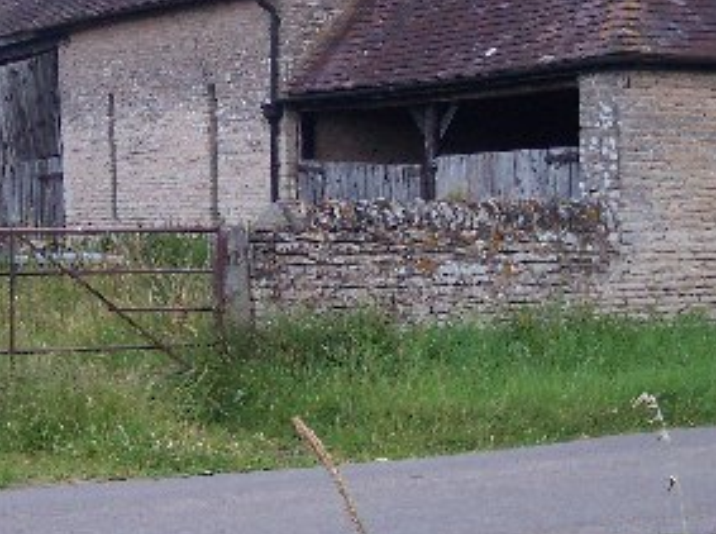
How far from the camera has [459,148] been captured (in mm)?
22130

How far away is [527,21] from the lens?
18.8m

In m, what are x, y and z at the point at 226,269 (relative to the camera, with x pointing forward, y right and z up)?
(14.15, -1.10, -0.02)

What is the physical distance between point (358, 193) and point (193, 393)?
8.22 meters

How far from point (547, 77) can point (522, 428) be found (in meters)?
6.25

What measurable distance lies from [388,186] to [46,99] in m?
8.26

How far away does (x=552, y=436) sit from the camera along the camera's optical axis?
12764 mm

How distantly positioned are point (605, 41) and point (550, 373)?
4607 millimetres

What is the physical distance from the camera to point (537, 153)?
18528mm

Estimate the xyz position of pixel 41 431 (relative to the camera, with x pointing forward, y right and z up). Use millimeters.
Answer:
(11865, -2219, -1153)

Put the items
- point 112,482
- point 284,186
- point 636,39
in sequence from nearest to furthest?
point 112,482
point 636,39
point 284,186

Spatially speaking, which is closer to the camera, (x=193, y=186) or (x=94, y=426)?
(x=94, y=426)

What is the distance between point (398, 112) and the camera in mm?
22106

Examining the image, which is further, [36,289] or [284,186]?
[284,186]

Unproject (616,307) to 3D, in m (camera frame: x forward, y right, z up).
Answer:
(17.25, 2.60, -0.40)

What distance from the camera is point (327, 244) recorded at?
14846 millimetres

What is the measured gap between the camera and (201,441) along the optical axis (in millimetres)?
12129

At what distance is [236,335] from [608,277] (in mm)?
4963

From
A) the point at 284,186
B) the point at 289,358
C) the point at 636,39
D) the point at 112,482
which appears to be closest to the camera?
the point at 112,482

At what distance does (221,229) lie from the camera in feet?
46.5

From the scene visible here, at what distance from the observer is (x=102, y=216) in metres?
25.2

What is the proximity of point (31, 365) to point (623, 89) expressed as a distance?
24.6 ft
